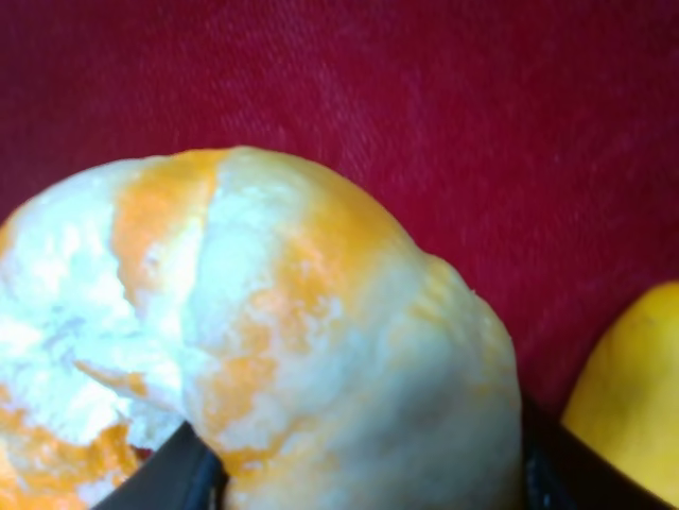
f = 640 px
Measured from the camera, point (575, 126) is 21.3 centimetres away.
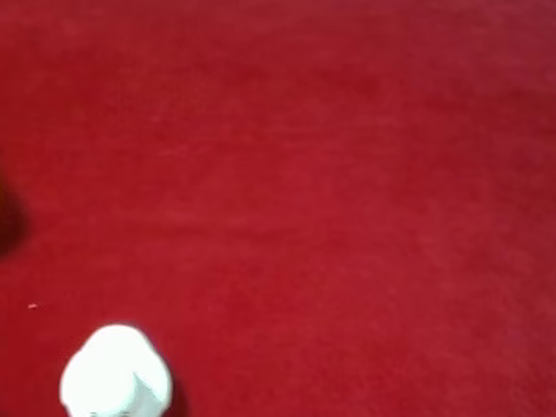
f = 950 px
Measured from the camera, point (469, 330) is 44.9 centimetres away.
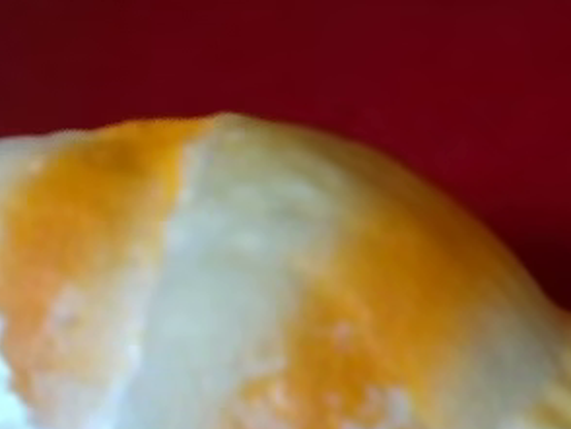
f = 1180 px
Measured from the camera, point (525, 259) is 19.7 centimetres away.
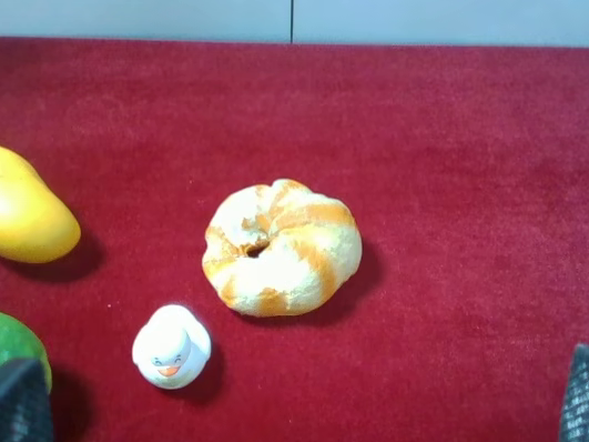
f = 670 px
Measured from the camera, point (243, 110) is 58.1 centimetres away.
